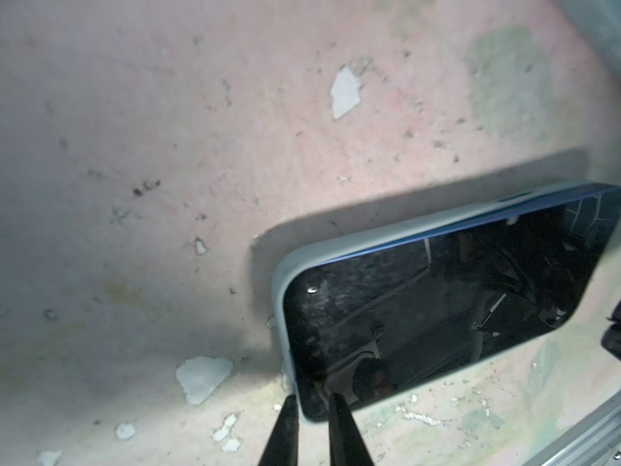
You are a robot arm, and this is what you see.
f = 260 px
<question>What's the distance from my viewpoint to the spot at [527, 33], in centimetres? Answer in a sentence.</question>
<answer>The z-distance from the camera to the spot at [527, 33] is 9.1 cm.</answer>
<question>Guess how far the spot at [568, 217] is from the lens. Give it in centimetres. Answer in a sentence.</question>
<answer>The spot at [568, 217] appears at a camera distance of 10.6 cm.</answer>
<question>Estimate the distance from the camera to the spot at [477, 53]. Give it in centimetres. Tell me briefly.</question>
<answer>The spot at [477, 53] sits 8.8 cm from the camera.</answer>
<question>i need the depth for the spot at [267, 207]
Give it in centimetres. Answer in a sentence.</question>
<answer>From the viewpoint of this photo, the spot at [267, 207] is 8.1 cm away.</answer>
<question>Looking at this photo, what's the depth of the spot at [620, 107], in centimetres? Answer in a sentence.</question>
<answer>Measured from the camera, the spot at [620, 107] is 11.4 cm away.</answer>
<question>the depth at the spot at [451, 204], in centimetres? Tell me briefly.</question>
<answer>The spot at [451, 204] sits 10.2 cm from the camera.</answer>
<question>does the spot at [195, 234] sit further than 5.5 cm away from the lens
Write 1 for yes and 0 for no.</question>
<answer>1</answer>
